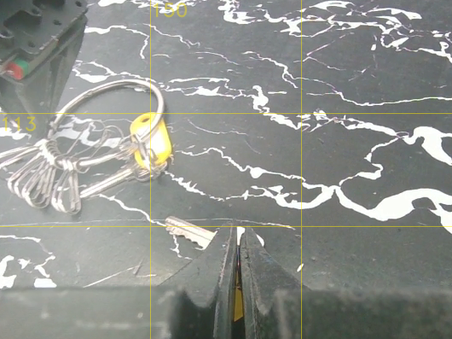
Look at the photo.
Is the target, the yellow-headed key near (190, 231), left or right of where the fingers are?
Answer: Left.
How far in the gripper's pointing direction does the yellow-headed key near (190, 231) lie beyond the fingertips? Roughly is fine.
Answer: Approximately 9 mm.
